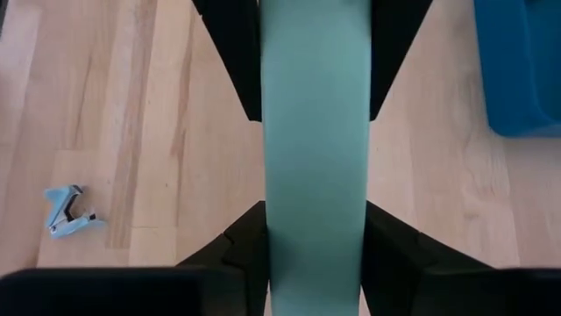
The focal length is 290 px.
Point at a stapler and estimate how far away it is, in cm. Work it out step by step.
Position in the image: (63, 224)
Edge pixels: (63, 187), (76, 230)
Apparent size = sqrt((76 - 63)**2 + (230 - 187)**2) = 45 px
Real size ~ 4.3 cm
Distance from the camera = focal length * real size / apparent size = 290 * 4.3 / 45 = 27.7 cm
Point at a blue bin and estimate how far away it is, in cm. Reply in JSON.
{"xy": [519, 23], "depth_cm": 24.1}
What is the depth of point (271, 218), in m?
0.08
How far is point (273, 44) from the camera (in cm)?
7.0
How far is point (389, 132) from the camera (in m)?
0.29
